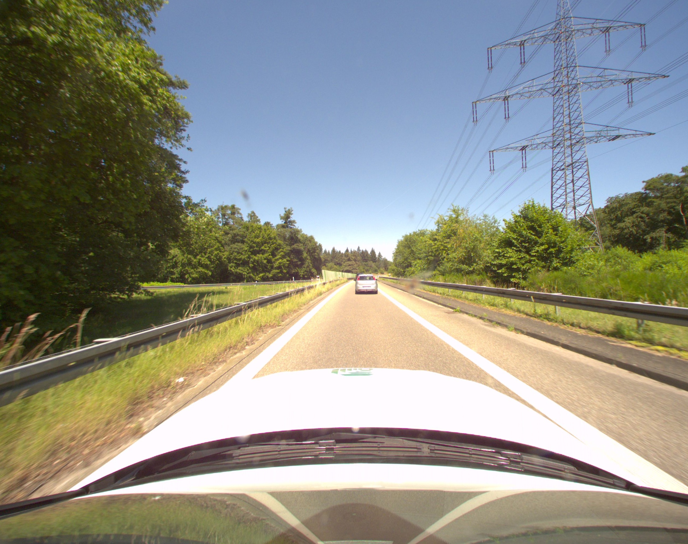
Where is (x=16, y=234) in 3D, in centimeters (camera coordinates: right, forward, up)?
(-756, 585, 81)

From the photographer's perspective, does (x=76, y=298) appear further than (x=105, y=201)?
Yes

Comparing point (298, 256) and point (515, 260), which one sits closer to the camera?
point (515, 260)

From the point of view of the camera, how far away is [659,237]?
2229 inches

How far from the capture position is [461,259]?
2627 centimetres

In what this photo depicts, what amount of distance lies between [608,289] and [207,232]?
51.4ft

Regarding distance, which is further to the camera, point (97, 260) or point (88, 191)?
point (97, 260)

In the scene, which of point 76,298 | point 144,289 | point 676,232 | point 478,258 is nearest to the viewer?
point 76,298

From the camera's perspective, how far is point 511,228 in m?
19.4

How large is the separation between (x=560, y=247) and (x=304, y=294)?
17.2 m

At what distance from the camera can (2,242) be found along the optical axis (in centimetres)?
511

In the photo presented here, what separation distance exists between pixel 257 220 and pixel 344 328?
229 feet

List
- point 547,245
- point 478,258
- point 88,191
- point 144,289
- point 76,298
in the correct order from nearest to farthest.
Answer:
point 88,191
point 76,298
point 144,289
point 547,245
point 478,258

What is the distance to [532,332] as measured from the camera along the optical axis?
590 cm

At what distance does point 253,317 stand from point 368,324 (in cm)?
327

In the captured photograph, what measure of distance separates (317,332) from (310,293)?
9.10 metres

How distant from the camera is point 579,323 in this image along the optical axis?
5927 millimetres

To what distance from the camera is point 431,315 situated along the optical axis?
916cm

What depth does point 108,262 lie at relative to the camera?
8.68 metres

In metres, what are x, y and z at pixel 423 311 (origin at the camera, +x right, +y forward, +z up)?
(2.92, 10.03, -1.58)

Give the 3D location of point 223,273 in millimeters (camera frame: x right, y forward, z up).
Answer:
(-30142, 61749, -637)

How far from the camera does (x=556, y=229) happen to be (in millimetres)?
17935

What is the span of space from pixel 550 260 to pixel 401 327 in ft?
52.1
